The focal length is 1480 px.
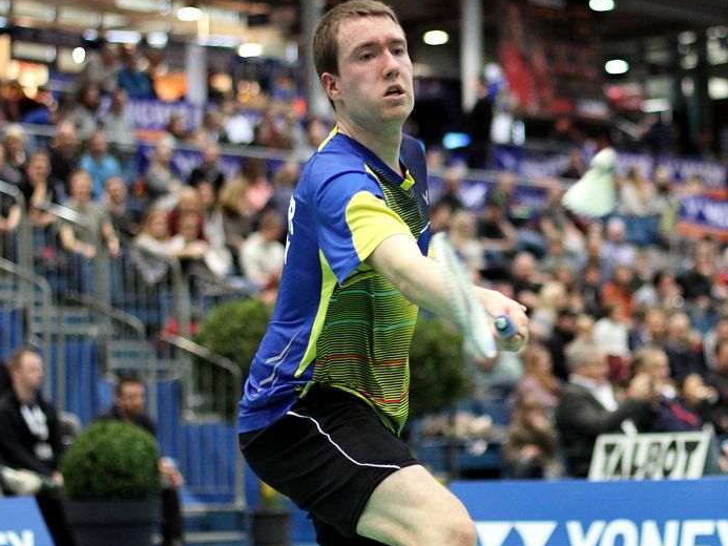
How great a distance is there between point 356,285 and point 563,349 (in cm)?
1151

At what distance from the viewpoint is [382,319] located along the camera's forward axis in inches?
155

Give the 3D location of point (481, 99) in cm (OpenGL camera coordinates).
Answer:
(185, 273, -2315)

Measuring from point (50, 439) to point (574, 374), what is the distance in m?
4.14

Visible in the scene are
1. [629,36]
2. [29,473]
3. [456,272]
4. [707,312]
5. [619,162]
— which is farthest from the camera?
[629,36]

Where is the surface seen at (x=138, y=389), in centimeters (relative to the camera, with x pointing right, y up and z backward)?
(-171, -88, -1121)

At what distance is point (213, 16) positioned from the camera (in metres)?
30.1

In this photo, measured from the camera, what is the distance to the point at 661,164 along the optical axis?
89.7ft

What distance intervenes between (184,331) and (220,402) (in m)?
0.84

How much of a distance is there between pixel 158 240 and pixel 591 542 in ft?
25.9

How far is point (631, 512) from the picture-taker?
631 cm

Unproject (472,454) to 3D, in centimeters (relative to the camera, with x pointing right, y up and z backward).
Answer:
(105, -176, -1426)

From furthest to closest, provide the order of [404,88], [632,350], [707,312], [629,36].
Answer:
[629,36] > [707,312] > [632,350] > [404,88]

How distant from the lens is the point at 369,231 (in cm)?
348

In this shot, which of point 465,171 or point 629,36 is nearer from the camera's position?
point 465,171

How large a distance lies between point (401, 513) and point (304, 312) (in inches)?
23.1

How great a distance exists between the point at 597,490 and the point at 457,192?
40.2ft

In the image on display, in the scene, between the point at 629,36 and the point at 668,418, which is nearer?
the point at 668,418

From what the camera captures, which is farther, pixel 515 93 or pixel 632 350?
pixel 515 93

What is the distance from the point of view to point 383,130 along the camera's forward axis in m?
3.91

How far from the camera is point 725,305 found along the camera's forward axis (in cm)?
1969

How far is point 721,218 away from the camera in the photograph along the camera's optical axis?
2535 cm

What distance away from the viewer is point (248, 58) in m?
24.9
